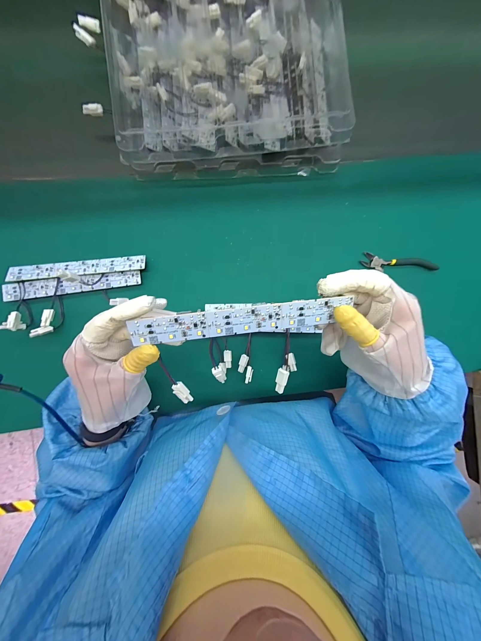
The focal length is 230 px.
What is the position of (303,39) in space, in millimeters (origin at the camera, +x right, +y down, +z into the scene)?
(95, -425, 342)

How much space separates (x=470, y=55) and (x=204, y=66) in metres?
0.732

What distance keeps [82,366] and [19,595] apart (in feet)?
0.611

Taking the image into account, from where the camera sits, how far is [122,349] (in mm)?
209

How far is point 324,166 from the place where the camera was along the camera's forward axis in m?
0.352

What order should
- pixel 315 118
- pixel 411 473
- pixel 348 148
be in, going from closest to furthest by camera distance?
pixel 411 473 < pixel 315 118 < pixel 348 148

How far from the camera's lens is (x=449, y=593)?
0.143 m

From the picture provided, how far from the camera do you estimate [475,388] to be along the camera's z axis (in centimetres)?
39.5

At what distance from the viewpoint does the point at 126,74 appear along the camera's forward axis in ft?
1.037

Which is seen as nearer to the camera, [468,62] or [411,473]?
[411,473]

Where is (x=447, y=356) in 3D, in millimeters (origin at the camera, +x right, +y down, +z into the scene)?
(216, 37, 237)

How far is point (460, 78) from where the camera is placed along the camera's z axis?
591 mm

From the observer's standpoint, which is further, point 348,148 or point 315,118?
point 348,148

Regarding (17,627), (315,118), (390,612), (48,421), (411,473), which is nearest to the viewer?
(390,612)

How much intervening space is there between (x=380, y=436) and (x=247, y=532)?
0.173 m

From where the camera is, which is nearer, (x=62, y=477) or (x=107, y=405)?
(x=107, y=405)

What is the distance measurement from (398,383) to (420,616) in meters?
0.142

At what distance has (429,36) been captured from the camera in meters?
0.600

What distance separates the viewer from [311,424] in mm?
290

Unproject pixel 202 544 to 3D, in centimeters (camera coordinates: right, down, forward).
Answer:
(-3.0, 18.1, 18.3)

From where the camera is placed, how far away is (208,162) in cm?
33.0

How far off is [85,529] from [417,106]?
1.189 m

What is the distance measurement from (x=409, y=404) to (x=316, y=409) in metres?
0.125
